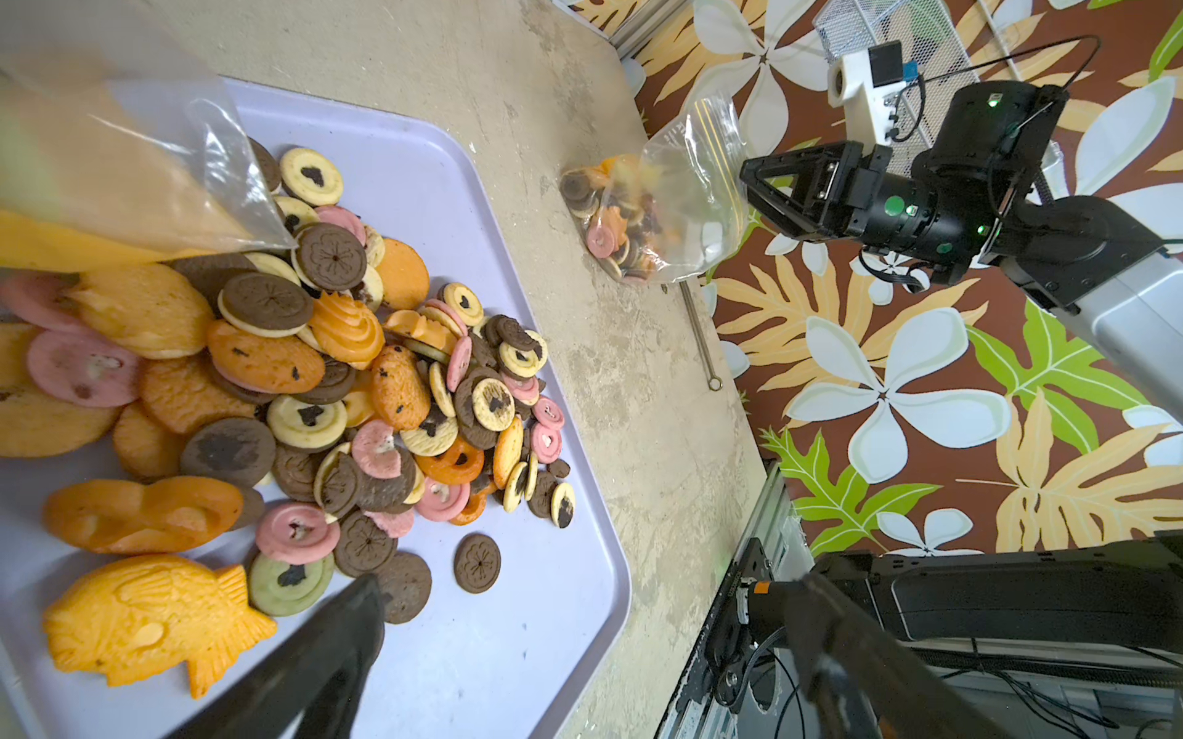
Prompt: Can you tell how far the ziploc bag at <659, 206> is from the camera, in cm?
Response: 42.6 cm.

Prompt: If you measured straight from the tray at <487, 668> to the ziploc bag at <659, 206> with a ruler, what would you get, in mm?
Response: 391 mm.

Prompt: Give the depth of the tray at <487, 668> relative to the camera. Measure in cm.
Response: 23.9 cm.

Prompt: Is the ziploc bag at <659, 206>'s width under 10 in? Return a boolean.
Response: True

